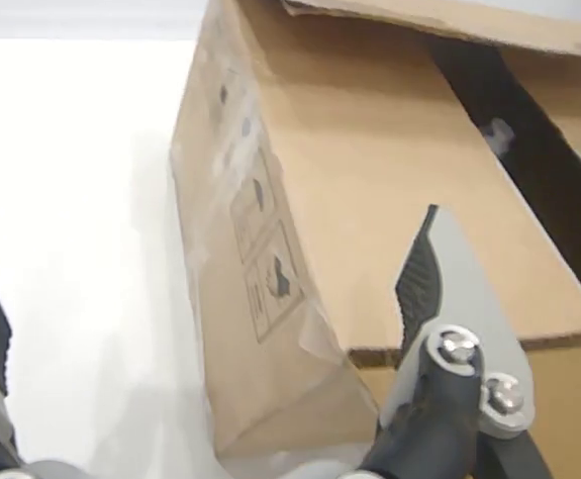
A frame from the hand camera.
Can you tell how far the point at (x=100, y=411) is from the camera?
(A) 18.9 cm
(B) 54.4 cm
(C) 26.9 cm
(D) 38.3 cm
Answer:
C
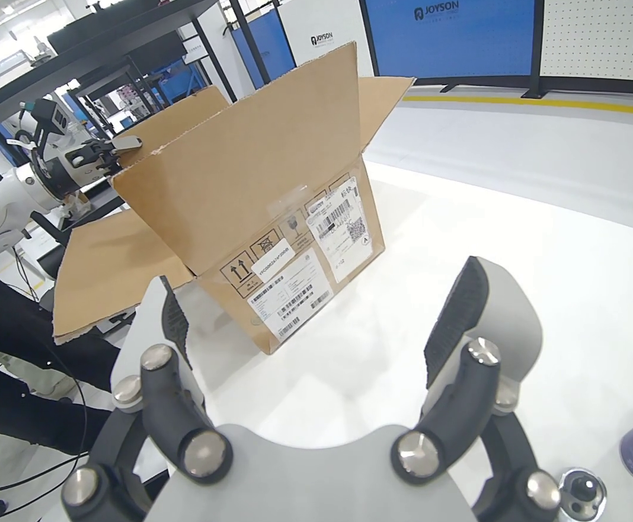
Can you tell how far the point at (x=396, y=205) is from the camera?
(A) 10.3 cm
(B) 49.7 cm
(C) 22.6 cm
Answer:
B
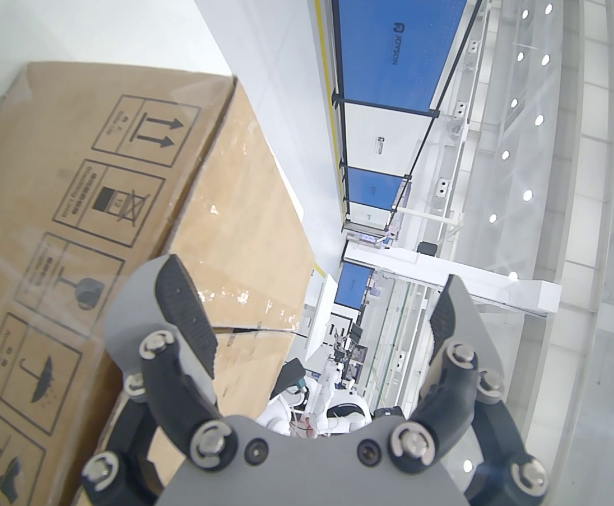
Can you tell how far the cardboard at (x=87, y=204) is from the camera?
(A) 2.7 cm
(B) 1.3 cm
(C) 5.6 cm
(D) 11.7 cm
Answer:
D
